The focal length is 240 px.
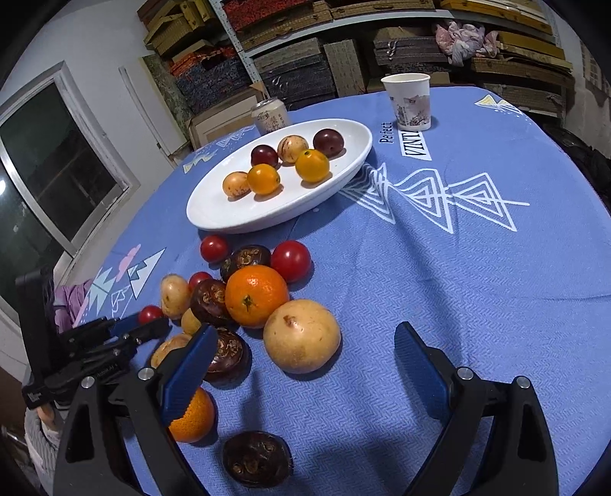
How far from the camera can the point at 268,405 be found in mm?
130

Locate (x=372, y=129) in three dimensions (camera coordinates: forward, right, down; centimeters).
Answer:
(32.2, 10.3, -20.8)

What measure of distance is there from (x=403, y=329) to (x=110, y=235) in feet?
4.935

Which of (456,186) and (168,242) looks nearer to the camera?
(456,186)

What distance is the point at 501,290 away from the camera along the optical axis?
115mm

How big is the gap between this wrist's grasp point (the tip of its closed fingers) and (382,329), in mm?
47

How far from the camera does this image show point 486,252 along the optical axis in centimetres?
13.7

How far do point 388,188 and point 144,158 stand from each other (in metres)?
1.562

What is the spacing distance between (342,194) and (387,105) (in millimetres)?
297

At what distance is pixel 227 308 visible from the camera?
0.156 m

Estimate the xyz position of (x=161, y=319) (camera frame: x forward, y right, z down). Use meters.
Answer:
(0.189, -0.139, 0.057)

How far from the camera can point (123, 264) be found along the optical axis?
0.354 metres

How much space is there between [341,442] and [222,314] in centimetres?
12.0

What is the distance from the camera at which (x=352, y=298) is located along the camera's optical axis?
0.523 ft

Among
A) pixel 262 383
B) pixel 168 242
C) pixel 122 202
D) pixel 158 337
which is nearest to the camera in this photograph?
pixel 262 383

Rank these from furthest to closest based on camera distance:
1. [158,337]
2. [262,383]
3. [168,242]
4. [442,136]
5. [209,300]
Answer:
[168,242] > [442,136] > [158,337] > [209,300] > [262,383]

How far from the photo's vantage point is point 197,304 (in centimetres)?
16.3

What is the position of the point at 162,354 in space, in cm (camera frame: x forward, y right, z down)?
(14.3, -10.8, 7.1)

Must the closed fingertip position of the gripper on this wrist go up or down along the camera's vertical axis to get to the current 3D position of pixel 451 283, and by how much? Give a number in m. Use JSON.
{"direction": "up", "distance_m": 0.022}

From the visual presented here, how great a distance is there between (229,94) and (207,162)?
1.141 m

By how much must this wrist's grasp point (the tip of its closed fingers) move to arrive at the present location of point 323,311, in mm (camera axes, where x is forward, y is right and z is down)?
(4, 8, -7)

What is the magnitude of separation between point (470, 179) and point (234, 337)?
258 mm

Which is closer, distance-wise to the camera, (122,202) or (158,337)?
(158,337)

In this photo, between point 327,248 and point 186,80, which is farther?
point 186,80

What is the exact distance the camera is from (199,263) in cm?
25.0

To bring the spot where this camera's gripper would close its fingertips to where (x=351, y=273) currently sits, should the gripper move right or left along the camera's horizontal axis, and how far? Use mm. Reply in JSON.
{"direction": "right", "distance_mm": 32}

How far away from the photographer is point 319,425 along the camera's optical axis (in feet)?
0.370
